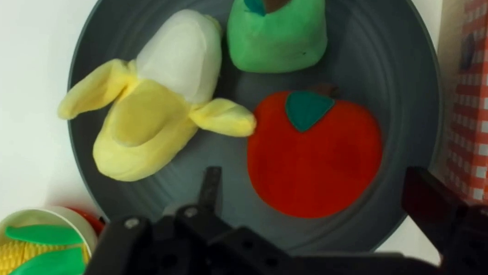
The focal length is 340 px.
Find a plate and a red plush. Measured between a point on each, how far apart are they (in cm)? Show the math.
Plate: pixel (387, 60), depth ≈ 23.8 cm
Red plush: pixel (313, 166), depth ≈ 18.6 cm
Difference across the image ≈ 9.3 cm
Depth difference = 23.8 - 18.6 = 5.2 cm
Straight-line distance = √(difference across the image² + depth difference²) = √(9.3² + 5.2²) = 10.7 cm
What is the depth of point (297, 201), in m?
0.196
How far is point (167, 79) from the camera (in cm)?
19.7
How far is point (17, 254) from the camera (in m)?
0.237
